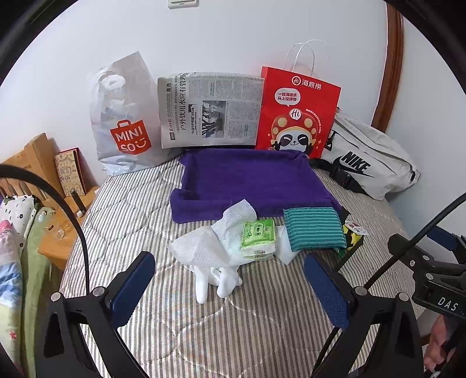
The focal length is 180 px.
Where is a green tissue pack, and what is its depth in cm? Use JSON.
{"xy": [258, 242], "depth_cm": 25.9}
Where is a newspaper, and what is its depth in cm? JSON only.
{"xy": [204, 109], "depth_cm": 41.8}
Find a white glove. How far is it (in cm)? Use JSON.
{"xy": [227, 278], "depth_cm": 23.1}
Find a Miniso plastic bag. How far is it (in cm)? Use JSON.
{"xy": [125, 121], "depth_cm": 31.4}
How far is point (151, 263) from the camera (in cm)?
9.9
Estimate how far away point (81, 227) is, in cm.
30.2
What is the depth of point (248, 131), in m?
0.470
